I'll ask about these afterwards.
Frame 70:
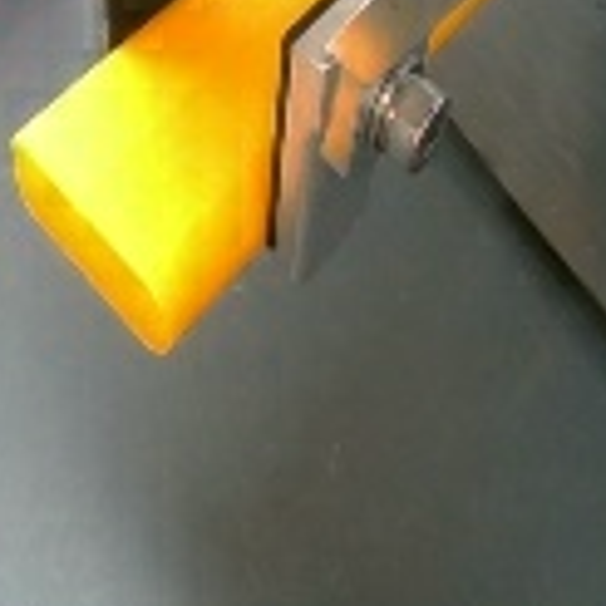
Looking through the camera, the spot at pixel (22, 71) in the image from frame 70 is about 28.5 cm away.
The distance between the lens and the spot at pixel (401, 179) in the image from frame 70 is 27.1 cm.
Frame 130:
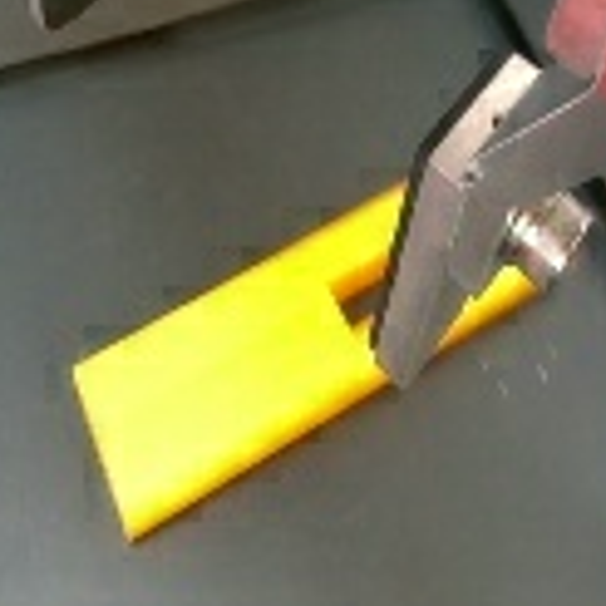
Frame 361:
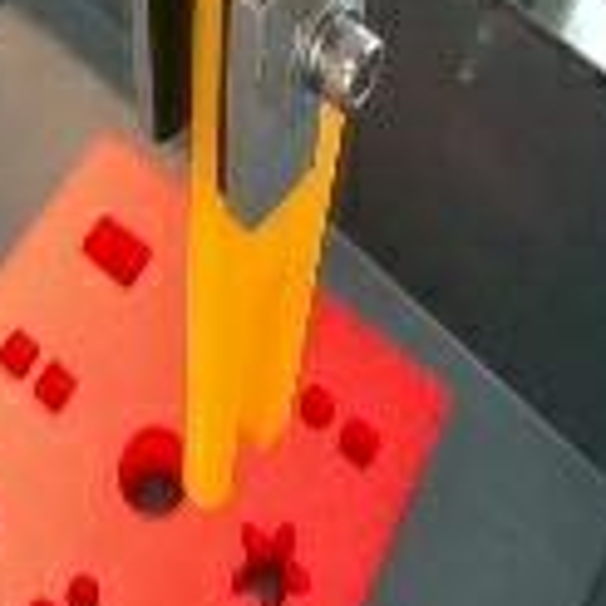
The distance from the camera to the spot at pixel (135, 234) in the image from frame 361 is 42.7 cm.
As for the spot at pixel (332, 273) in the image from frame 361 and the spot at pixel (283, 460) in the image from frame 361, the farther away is the spot at pixel (332, 273) in the image from frame 361.
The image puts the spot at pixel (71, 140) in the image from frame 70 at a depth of 12.6 cm.
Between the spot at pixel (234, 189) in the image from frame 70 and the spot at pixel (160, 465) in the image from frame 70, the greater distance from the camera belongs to the spot at pixel (160, 465) in the image from frame 70.
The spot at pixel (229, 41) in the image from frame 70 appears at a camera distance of 14.0 cm.
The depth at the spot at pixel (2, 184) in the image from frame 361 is 48.2 cm.
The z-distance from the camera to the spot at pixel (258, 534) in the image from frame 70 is 20.9 cm.
